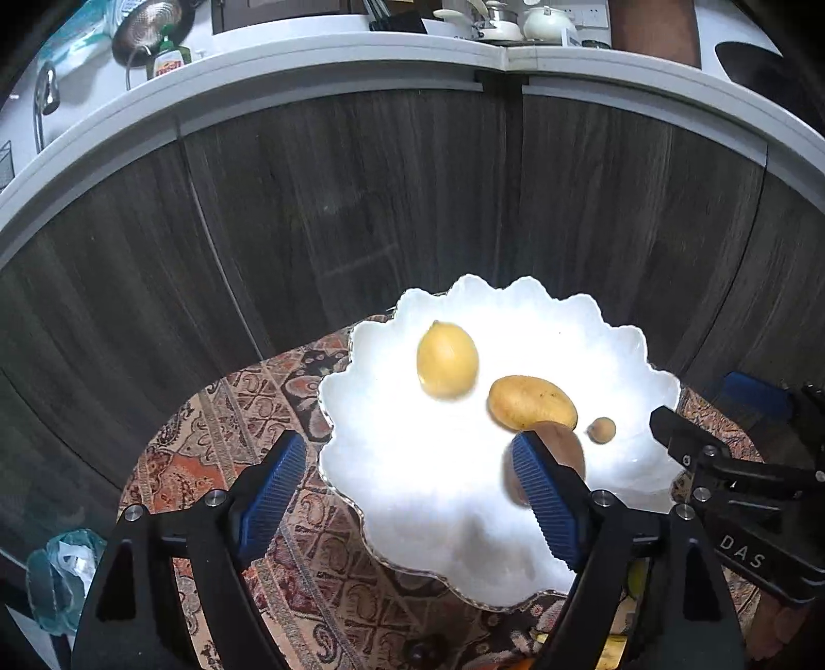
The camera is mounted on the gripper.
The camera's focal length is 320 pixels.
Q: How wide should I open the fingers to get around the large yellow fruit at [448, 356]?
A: about 5.2 cm
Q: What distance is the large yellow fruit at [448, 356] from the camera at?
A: about 25.7 cm
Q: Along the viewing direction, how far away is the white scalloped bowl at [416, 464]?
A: about 23.3 cm
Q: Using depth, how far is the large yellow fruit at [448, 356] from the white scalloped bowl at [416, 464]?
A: about 8.9 cm
